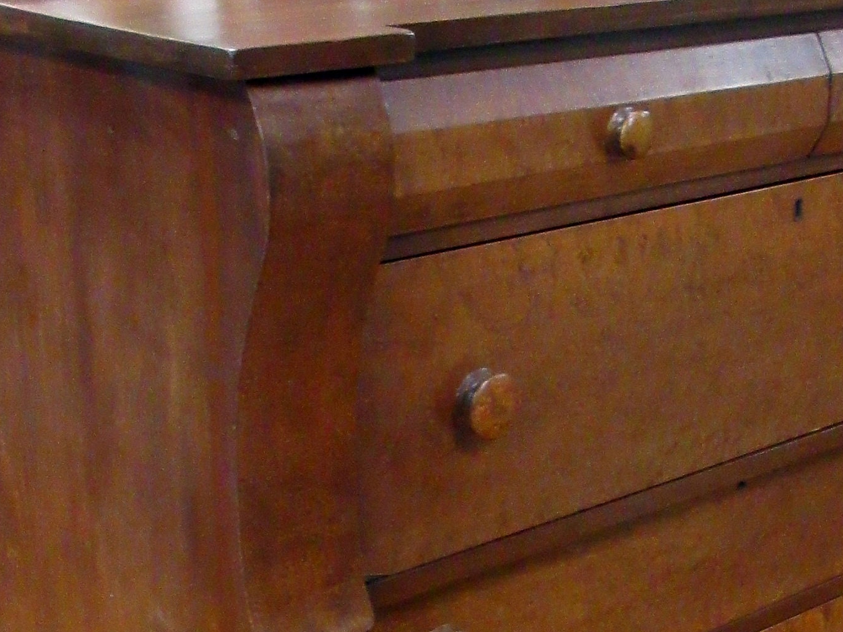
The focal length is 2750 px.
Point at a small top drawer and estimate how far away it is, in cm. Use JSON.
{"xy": [596, 124], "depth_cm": 229.9}
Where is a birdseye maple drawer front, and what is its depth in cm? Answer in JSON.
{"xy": [699, 334], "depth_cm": 249.5}
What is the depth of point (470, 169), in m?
2.221
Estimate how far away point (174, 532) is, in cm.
226.7
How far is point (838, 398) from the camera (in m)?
2.684
